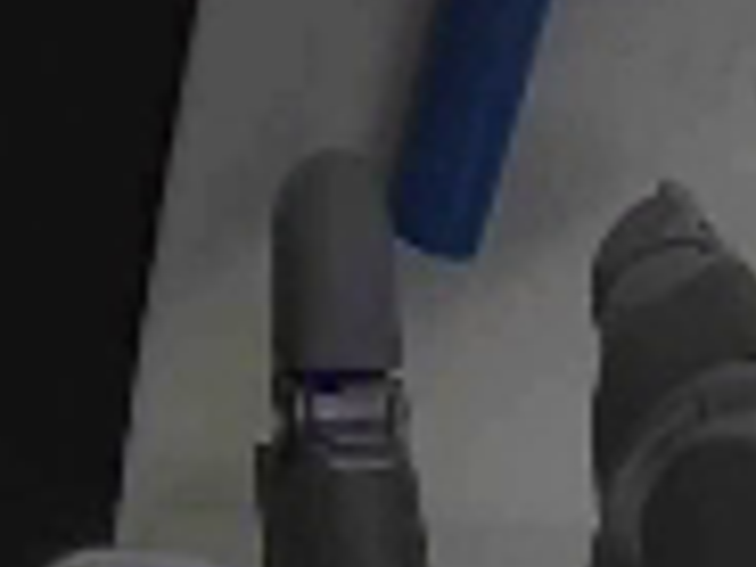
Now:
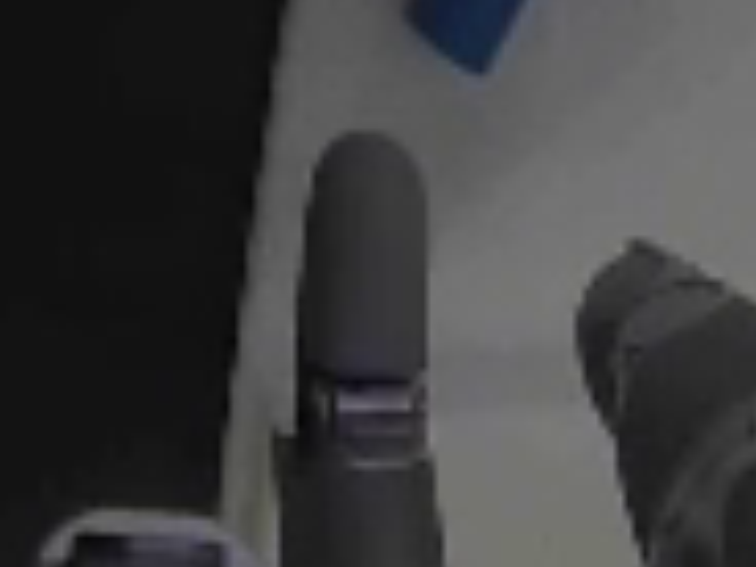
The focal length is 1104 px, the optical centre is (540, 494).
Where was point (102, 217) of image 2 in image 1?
out of view
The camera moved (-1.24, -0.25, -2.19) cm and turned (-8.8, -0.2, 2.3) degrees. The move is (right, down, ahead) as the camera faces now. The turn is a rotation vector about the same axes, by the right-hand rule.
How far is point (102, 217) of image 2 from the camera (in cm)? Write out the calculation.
In image 1: out of view, so can't triangulate
Depth ≈ 16.1 cm
